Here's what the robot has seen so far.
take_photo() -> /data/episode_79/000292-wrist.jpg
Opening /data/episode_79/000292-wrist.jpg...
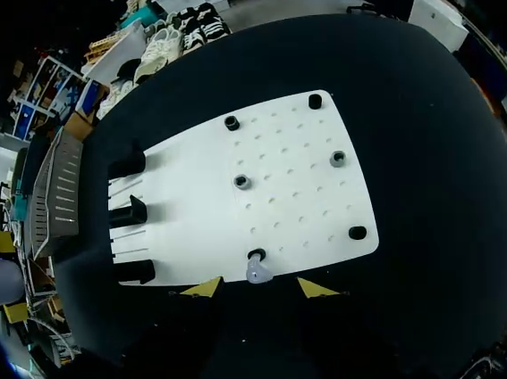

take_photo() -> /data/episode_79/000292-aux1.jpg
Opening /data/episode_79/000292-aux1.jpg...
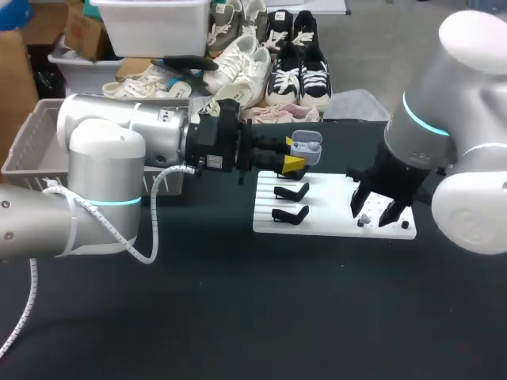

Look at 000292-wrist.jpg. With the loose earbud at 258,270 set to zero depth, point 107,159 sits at 12.6 cm.
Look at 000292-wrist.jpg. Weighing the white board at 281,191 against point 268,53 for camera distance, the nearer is the white board at 281,191.
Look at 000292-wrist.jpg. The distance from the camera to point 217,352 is 14.1 cm.
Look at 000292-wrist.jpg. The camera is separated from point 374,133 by 14.9 cm.
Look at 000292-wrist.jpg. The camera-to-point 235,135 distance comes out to 17.4 cm.
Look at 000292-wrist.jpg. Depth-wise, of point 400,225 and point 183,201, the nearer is point 400,225.
